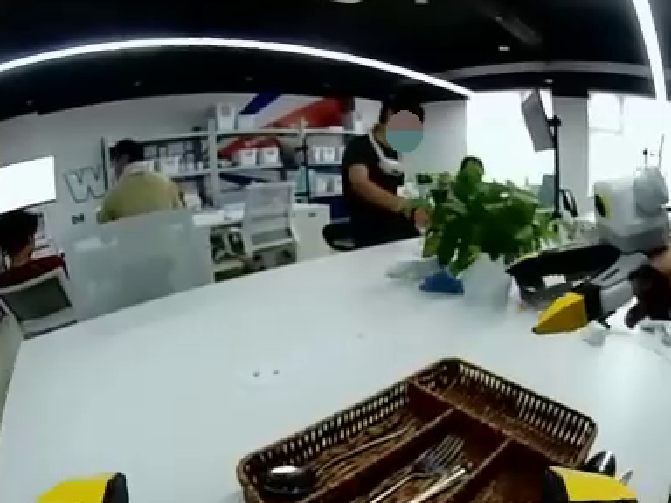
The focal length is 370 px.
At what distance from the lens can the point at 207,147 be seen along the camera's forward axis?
4.508 metres

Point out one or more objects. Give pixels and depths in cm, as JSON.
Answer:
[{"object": "white table", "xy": [165, 399], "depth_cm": 50.3}, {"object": "steel spoon", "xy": [313, 472], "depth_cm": 34.4}]

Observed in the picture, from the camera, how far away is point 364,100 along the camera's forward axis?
5685 mm

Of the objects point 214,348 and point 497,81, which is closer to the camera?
point 214,348

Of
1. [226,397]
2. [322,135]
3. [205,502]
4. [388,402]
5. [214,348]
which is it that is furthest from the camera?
[322,135]

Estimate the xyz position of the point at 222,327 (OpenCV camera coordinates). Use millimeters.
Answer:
(-246, 161, 768)

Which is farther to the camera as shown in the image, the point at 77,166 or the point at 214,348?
the point at 77,166

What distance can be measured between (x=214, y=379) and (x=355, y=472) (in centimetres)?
33.8

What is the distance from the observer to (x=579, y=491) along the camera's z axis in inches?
2.75

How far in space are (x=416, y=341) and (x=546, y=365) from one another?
25.1cm

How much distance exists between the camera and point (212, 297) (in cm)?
97.4

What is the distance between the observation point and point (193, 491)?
0.322m

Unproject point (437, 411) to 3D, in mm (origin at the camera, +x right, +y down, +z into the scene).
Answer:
(130, 194, 416)

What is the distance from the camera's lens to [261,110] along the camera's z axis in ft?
16.047

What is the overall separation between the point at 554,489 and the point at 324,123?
575.8 cm

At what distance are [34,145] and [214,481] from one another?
4.928 meters

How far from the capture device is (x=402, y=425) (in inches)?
16.81

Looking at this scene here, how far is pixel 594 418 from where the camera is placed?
15.78 inches
